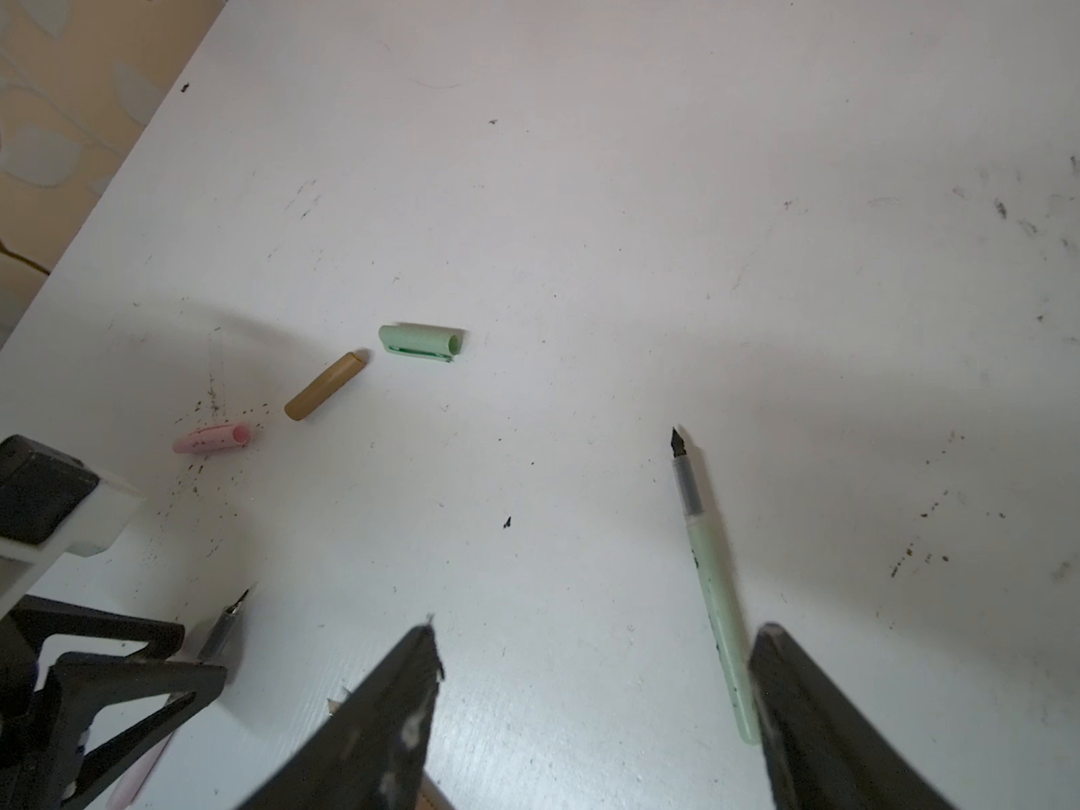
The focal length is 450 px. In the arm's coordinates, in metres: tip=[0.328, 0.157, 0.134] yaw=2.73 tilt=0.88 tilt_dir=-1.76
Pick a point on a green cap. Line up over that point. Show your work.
Green cap: at (404, 339)
Going straight down, the gripper lands at: (660, 616)
Gap right in the picture ≈ -0.152 m
Gap up in the picture ≈ 0.150 m
Picture right, in the arm's axes = (cos(yaw), sin(yaw)) = (cos(2.73), sin(2.73)) = (-0.916, 0.400)
Picture up, in the arm's axes = (-sin(yaw), cos(yaw)) = (-0.400, -0.916)
Move = gap right × picture right + gap up × picture up = -0.152 × (-0.916, 0.400) + 0.150 × (-0.400, -0.916) = (0.079, -0.198) m
Target = tip + move = (0.328, 0.157) + (0.079, -0.198) = (0.407, -0.041) m
Distance to move = √(0.079² + (-0.198)²) = 0.213 m
Already lined up (within 0.02 m)? 0.213 ≥ 0.02, so no
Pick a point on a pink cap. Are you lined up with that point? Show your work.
Pink cap: at (220, 437)
Going straight down, the gripper lands at: (660, 616)
Gap right in the picture ≈ -0.291 m
Gap up in the picture ≈ 0.102 m
Picture right, in the arm's axes = (cos(yaw), sin(yaw)) = (cos(2.73), sin(2.73)) = (-0.916, 0.400)
Picture up, in the arm's axes = (-sin(yaw), cos(yaw)) = (-0.400, -0.916)
Move = gap right × picture right + gap up × picture up = -0.291 × (-0.916, 0.400) + 0.102 × (-0.400, -0.916) = (0.226, -0.210) m
Target = tip + move = (0.328, 0.157) + (0.226, -0.210) = (0.554, -0.053) m
Distance to move = √(0.226² + (-0.210)²) = 0.309 m
Lined up (within 0.02 m)? 0.309 ≥ 0.02, so no
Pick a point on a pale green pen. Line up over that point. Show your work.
Pale green pen: at (706, 547)
Going straight down, the gripper lands at: (660, 616)
Gap right in the picture ≈ 0.023 m
Gap up in the picture ≈ 0.027 m
Picture right, in the arm's axes = (cos(yaw), sin(yaw)) = (cos(2.73), sin(2.73)) = (-0.916, 0.400)
Picture up, in the arm's axes = (-sin(yaw), cos(yaw)) = (-0.400, -0.916)
Move = gap right × picture right + gap up × picture up = 0.023 × (-0.916, 0.400) + 0.027 × (-0.400, -0.916) = (-0.032, -0.016) m
Target = tip + move = (0.328, 0.157) + (-0.032, -0.016) = (0.296, 0.141) m
Distance to move = √((-0.032)² + (-0.016)²) = 0.036 m
Already lined up (within 0.02 m)? 0.036 ≥ 0.02, so no
